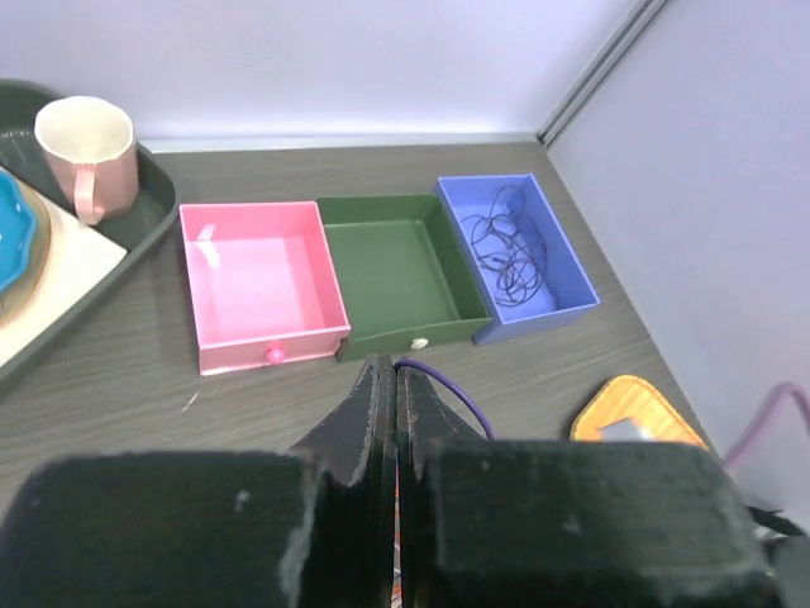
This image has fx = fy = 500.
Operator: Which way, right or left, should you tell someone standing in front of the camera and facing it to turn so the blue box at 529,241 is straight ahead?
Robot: Left.
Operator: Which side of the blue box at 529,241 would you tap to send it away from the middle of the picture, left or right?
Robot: Left.
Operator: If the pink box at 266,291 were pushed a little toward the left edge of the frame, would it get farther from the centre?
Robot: Yes.
